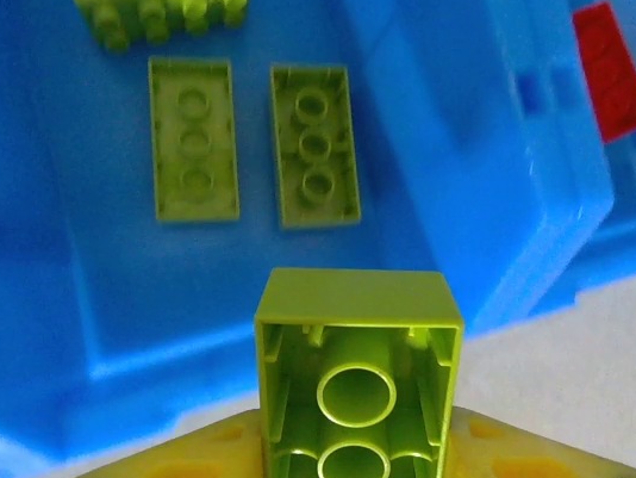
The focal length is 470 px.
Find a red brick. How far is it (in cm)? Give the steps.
Location: (612, 72)
Opposite edges: (588, 6), (630, 133)
Apparent size = √((630 − 588)² + (133 − 6)²) = 134 px
Real size ≈ 6.5 cm
Distance = focal length × real size ÷ apparent size = 470 × 6.5 ÷ 134 = 22.8 cm
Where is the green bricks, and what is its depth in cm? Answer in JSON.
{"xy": [192, 138], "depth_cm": 18.8}
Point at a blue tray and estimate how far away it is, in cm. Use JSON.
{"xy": [475, 186], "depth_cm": 13.5}
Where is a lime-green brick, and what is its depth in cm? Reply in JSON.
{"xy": [356, 414], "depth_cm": 7.8}
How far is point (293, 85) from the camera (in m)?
0.20
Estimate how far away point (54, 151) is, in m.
0.18
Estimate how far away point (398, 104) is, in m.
0.17
